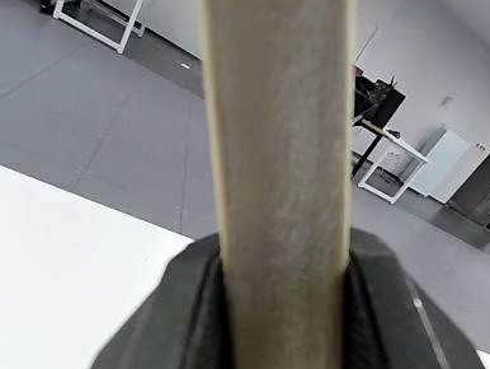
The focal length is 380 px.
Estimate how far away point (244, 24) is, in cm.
6.1
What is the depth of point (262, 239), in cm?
6.8
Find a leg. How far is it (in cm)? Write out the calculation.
Location: (281, 216)
Endpoints: (218, 234), (349, 234)
Size in pixels = 349 - 218 = 131 px
Real size ≈ 2.4 cm
Distance from the camera = focal length · real size / size in pixels = 380 · 2.4 / 131 = 7.0 cm
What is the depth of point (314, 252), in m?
0.069
